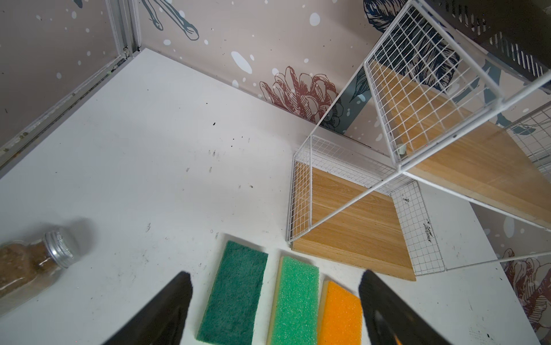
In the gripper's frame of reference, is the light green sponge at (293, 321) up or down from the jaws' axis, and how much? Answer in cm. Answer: Down 22.4 cm
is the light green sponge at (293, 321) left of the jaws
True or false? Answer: False
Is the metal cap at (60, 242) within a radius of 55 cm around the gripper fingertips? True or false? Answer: True
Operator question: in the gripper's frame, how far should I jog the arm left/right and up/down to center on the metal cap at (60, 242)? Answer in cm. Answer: Left 23.0 cm, down 7.4 cm
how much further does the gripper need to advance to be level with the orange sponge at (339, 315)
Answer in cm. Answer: 11.7 cm
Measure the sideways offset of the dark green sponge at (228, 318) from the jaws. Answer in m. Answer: Left 0.058 m
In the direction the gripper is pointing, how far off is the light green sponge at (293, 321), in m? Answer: 0.096 m
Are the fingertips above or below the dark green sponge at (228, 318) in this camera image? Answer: Above
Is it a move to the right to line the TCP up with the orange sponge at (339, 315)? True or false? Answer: True
